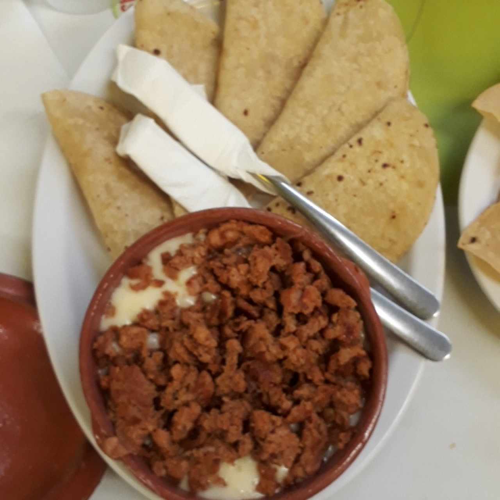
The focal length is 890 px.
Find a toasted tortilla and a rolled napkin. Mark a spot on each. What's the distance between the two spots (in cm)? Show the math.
Toasted tortilla: pixel (378, 180), depth ≈ 44.0 cm
Rolled napkin: pixel (188, 115), depth ≈ 43.8 cm
Gap across the image ≈ 9.9 cm
Depth gap = 44.0 - 43.8 = 0.2 cm
Distance = sqrt(gap across the image^2 + depth gap^2) = sqrt(9.9^2 + 0.2^2) = 9.9 cm
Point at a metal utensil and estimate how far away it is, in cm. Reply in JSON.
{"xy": [361, 252], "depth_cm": 43.0}
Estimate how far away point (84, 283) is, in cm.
43.8
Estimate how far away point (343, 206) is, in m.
0.443
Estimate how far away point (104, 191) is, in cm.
43.6
